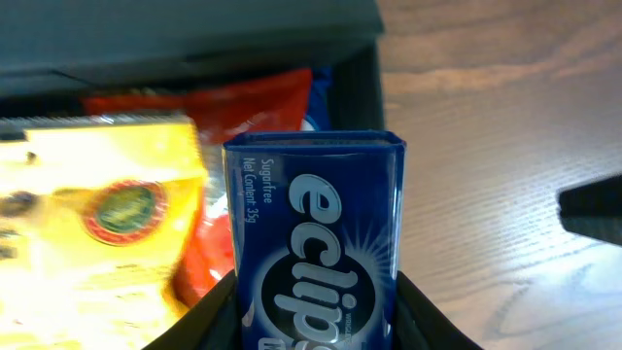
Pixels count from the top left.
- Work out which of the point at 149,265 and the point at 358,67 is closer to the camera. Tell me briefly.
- The point at 149,265 is nearer.
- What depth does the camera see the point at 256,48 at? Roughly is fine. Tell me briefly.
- It's about 0.12 m away.
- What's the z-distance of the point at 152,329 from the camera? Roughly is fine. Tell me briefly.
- I'd estimate 0.12 m.
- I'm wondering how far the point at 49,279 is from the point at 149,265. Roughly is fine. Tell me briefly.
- Straight line: 0.03 m.
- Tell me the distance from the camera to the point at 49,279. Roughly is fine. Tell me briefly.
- Somewhere near 0.11 m.
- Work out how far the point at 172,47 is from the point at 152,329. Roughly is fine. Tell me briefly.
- They're about 0.11 m apart.
